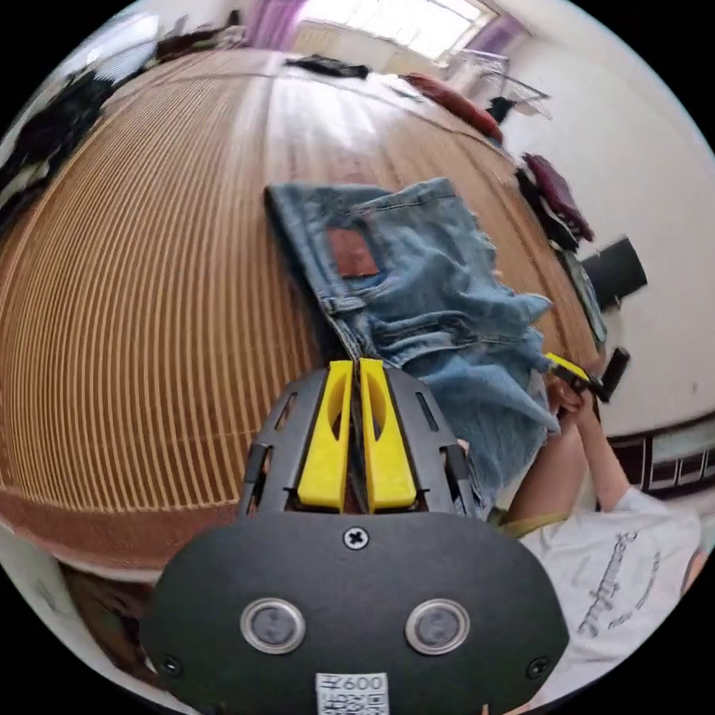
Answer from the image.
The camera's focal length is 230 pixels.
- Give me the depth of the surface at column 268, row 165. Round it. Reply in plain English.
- The surface at column 268, row 165 appears at a camera distance of 13 in.
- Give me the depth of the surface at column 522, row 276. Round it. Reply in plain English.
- The surface at column 522, row 276 appears at a camera distance of 22 in.
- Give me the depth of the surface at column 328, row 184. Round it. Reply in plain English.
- The surface at column 328, row 184 appears at a camera distance of 14 in.
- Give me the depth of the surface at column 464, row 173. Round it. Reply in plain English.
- The surface at column 464, row 173 appears at a camera distance of 24 in.
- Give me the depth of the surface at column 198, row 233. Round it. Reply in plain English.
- The surface at column 198, row 233 appears at a camera distance of 10 in.
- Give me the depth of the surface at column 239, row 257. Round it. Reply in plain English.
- The surface at column 239, row 257 appears at a camera distance of 11 in.
